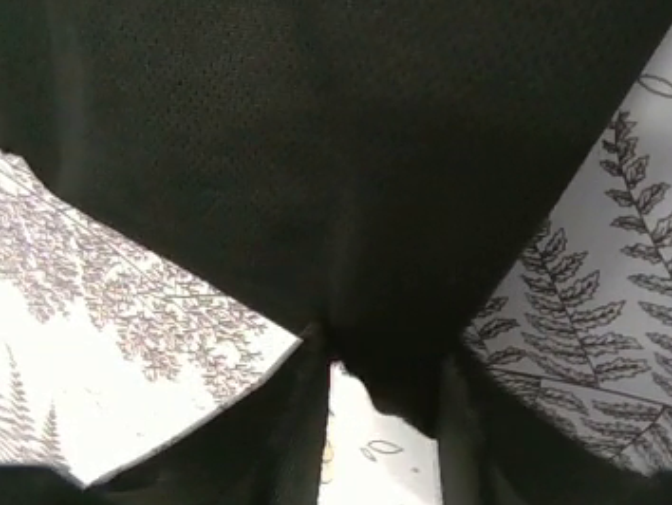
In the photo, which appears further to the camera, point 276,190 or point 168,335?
point 168,335

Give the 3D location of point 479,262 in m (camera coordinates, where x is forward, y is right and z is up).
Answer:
(0.135, 0.026, -0.002)

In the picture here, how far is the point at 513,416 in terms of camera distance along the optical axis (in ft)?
0.31

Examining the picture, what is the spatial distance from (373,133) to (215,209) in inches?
1.86

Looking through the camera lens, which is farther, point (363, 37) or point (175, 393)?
point (175, 393)

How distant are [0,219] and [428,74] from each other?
0.535ft

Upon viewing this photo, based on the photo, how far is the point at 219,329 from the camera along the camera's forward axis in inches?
7.57

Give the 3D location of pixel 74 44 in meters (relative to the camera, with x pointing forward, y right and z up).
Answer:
(0.172, -0.059, 0.047)

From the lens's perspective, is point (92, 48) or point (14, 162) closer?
point (92, 48)

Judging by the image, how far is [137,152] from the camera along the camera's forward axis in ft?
0.56

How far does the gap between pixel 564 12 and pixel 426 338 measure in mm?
67

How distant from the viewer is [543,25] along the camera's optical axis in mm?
110

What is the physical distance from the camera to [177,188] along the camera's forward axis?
16.9 cm

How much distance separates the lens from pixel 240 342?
0.19 metres

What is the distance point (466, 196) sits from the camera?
129mm

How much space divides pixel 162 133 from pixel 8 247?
10.1cm

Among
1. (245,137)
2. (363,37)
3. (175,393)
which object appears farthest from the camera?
(175,393)

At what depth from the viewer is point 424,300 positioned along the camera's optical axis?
0.14m

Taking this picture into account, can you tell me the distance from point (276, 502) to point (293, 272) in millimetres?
85

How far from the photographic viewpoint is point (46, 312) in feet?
0.79

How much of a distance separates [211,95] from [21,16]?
0.06m

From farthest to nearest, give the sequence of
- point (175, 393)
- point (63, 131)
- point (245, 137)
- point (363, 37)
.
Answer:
point (175, 393)
point (63, 131)
point (245, 137)
point (363, 37)

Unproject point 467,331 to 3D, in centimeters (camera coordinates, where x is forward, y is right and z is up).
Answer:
(14.6, 2.6, -1.5)
